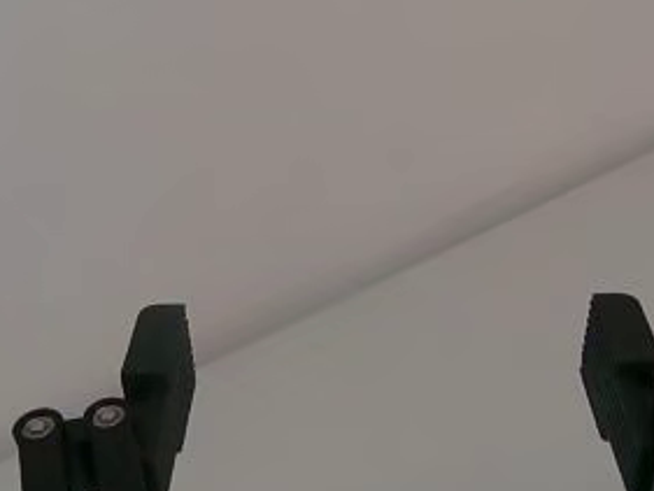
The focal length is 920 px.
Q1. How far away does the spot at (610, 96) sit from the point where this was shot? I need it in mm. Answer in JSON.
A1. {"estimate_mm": 481}

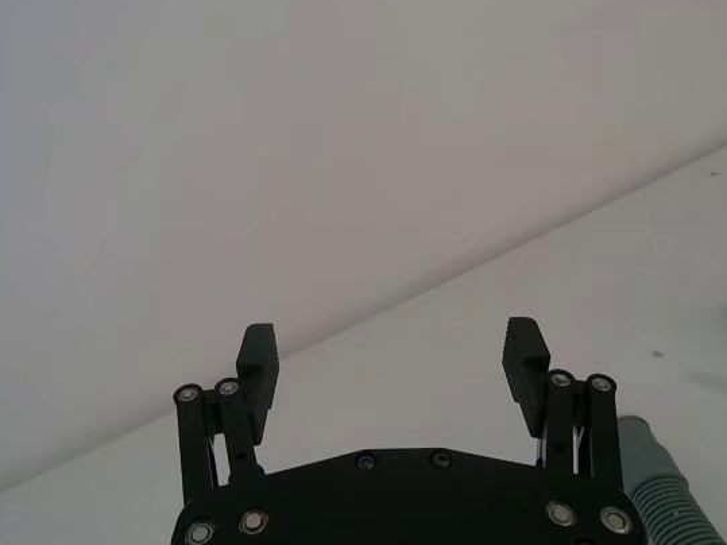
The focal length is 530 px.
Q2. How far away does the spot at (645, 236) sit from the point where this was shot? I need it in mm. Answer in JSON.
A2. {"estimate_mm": 450}

